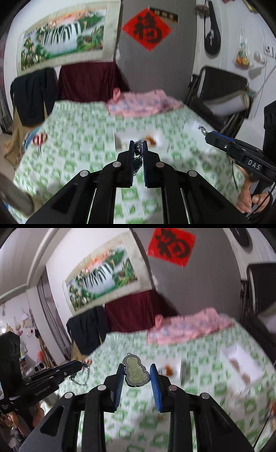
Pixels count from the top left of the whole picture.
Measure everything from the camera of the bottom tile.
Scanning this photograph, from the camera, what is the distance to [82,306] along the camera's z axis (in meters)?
1.21

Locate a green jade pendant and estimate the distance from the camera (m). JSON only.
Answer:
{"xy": [135, 373], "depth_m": 0.125}

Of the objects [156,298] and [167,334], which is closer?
[167,334]

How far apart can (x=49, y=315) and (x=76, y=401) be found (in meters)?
2.98

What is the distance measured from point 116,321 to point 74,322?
575 mm

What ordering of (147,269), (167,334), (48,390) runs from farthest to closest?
(147,269)
(167,334)
(48,390)

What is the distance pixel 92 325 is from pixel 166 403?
1.12m

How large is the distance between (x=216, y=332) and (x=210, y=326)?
1.88 inches

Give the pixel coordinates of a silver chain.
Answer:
(80, 375)

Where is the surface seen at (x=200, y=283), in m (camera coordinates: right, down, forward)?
(0.478, -0.437, 0.661)

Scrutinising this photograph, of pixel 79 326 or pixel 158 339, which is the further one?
pixel 79 326

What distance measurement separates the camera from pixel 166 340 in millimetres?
547

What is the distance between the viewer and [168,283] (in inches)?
30.25

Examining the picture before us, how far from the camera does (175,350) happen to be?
483mm

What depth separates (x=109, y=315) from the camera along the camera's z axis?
0.88 metres

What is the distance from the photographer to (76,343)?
1.14m

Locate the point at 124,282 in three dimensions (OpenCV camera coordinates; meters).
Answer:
(-0.123, -0.502, 0.865)

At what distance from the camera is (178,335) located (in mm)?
556

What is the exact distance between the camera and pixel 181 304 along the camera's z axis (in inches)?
32.05
